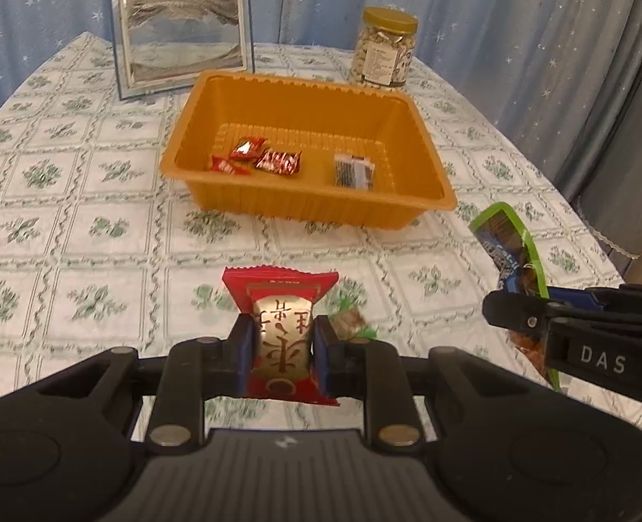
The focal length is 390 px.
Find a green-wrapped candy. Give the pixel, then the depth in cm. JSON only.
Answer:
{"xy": [351, 319], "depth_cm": 30.5}

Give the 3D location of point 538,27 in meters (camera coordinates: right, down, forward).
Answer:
(0.646, -0.644, 0.850)

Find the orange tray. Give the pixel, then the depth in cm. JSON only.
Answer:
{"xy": [401, 116], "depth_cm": 46.6}

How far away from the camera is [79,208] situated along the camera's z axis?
1.101ft

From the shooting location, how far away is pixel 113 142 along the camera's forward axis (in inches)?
15.88

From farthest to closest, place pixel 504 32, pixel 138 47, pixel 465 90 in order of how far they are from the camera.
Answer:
pixel 465 90, pixel 504 32, pixel 138 47

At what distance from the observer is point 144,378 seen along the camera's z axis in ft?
0.286

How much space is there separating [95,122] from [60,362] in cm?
32.6

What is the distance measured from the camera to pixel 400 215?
37.5 centimetres

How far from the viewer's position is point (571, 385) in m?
0.305

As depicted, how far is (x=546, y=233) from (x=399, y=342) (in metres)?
0.286

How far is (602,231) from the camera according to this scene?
45.89 inches

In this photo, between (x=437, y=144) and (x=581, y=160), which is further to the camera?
(x=581, y=160)

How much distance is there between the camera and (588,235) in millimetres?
467

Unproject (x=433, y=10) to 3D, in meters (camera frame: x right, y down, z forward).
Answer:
(0.300, -0.618, 0.816)

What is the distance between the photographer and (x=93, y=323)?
26.6cm

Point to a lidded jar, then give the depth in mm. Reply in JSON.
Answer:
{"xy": [382, 48], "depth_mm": 554}

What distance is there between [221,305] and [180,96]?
354mm

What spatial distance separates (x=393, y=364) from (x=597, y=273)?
0.472 m
